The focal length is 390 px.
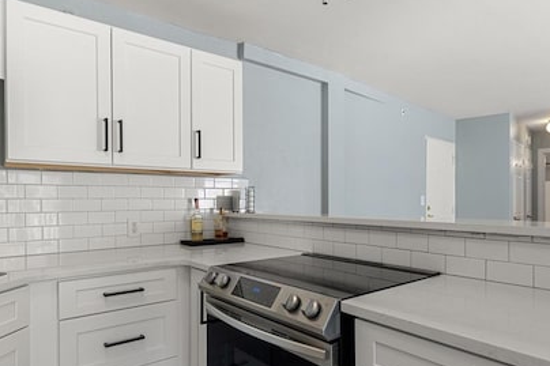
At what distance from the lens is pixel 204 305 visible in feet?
5.99

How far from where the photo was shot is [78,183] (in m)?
2.33

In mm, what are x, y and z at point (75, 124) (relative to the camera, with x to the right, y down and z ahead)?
(-1027, -299, 2040)

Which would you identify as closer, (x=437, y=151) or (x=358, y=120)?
(x=358, y=120)

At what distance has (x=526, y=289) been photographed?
1.33m

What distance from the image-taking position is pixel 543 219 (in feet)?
22.4

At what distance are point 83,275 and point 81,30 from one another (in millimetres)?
1254

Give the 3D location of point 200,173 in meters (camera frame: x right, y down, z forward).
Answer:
(-0.51, -0.06, 2.71)

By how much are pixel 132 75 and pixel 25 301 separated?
1281 millimetres

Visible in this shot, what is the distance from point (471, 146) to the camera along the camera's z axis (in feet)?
20.1

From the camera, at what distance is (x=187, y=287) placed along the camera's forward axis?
2.07 metres

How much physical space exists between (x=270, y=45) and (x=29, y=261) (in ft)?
7.54

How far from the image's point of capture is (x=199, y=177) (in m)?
2.84

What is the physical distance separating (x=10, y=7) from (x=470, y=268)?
234 centimetres

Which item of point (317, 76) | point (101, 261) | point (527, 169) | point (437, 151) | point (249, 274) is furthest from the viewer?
point (527, 169)

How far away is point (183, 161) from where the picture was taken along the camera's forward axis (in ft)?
7.97

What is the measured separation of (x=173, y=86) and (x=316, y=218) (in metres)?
1.17

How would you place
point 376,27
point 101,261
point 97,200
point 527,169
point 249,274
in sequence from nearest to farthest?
point 249,274
point 101,261
point 97,200
point 376,27
point 527,169

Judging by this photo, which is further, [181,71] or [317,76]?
[317,76]

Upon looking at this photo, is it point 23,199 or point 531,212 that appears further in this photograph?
point 531,212

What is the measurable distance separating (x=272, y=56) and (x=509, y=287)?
2.60 metres

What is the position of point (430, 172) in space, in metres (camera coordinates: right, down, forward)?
(2.24, -0.15, 5.62)

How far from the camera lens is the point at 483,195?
233 inches
